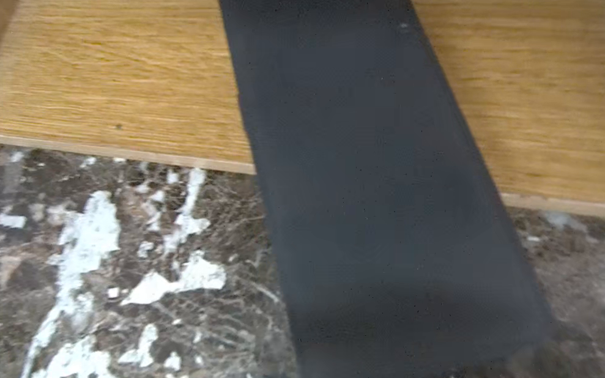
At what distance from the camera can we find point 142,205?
0.638ft

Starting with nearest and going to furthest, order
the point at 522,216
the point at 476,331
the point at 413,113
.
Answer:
1. the point at 476,331
2. the point at 413,113
3. the point at 522,216

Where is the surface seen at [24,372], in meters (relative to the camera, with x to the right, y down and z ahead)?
(-0.128, 0.078, 0.180)

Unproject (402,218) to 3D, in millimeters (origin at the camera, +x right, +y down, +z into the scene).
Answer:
(29, 8, 125)

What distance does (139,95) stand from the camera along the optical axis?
18.8cm

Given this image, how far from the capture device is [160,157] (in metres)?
0.181

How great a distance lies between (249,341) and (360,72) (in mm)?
106

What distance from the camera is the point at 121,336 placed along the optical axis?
17.7 centimetres

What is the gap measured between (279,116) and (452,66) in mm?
72

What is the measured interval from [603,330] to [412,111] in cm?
9.5

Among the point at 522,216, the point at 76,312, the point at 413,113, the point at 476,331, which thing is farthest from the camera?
the point at 76,312

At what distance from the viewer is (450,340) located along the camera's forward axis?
0.370 ft

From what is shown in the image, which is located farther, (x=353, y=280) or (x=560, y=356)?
(x=560, y=356)

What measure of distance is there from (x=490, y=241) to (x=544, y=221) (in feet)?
0.189

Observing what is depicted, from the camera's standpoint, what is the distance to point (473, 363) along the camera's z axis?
0.111 m

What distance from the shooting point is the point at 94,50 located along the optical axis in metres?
0.202

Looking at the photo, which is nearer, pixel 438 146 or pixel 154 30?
pixel 438 146

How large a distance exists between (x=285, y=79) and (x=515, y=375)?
4.90 inches

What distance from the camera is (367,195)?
129 mm

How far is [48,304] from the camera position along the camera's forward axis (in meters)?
0.188

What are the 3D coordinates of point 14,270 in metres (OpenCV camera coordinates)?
(-0.145, 0.038, 0.197)

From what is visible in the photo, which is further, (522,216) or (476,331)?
(522,216)

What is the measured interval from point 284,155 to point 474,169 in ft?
0.193
